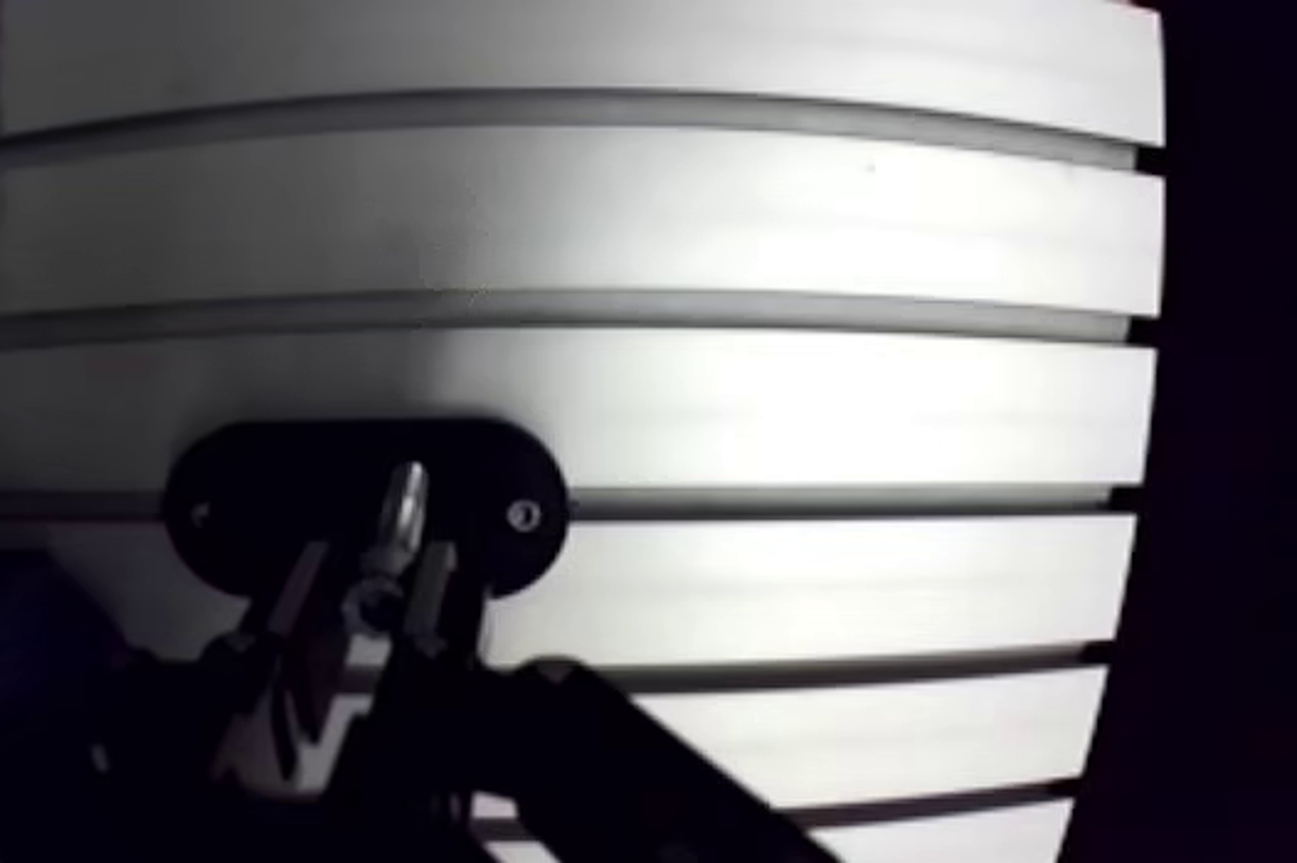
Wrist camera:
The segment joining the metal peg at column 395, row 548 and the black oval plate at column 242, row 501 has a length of 0.06 m.
